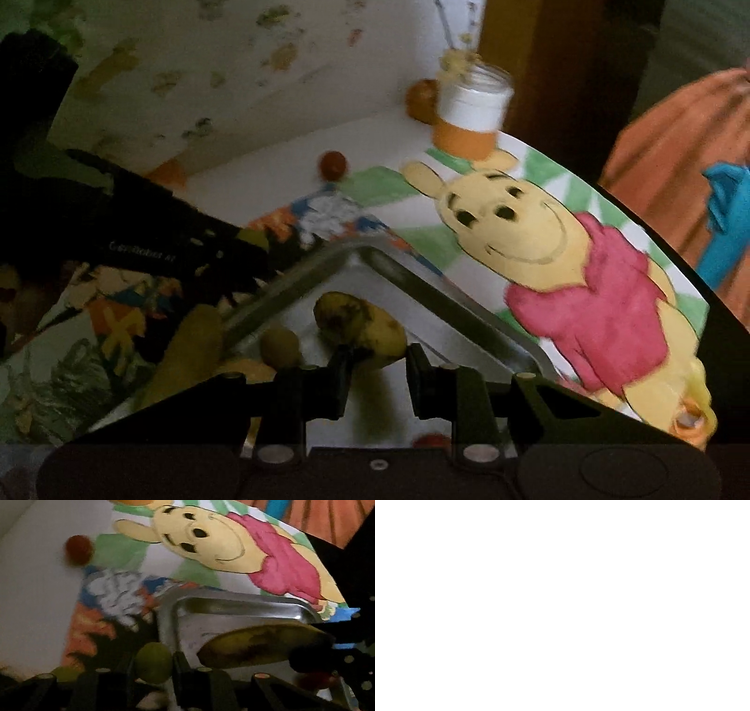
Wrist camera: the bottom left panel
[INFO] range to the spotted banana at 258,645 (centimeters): 19.7
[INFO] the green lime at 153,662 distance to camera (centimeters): 13.8
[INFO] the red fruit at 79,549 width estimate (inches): 1.2
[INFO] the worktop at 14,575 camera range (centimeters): 24.6
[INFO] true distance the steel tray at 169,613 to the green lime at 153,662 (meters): 0.112
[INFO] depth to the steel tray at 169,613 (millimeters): 247
